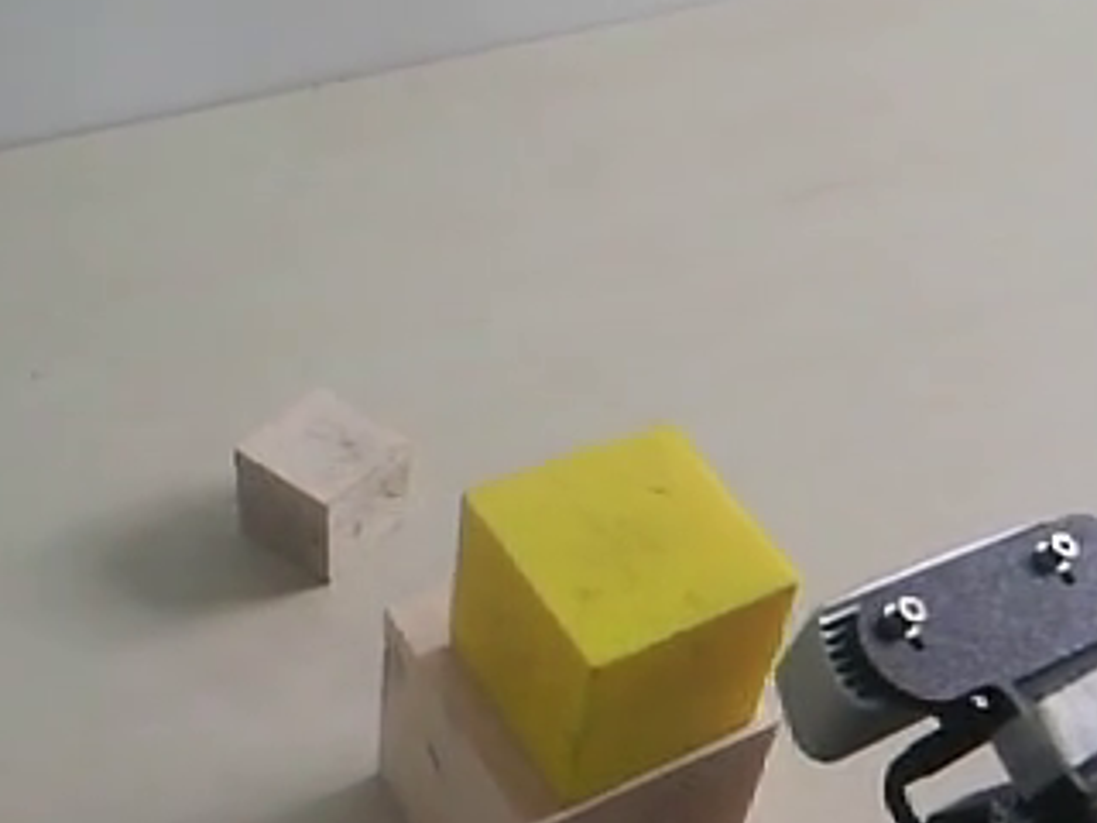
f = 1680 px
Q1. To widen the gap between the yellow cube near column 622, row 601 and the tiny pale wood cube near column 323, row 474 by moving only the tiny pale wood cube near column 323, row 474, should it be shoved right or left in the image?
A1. left

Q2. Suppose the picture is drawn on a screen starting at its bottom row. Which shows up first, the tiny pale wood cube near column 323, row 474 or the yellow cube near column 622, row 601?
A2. the yellow cube

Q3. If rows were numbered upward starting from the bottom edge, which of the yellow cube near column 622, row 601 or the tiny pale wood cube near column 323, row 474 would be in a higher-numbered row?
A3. the tiny pale wood cube

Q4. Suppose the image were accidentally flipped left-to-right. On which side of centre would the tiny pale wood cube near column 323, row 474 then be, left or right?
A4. right

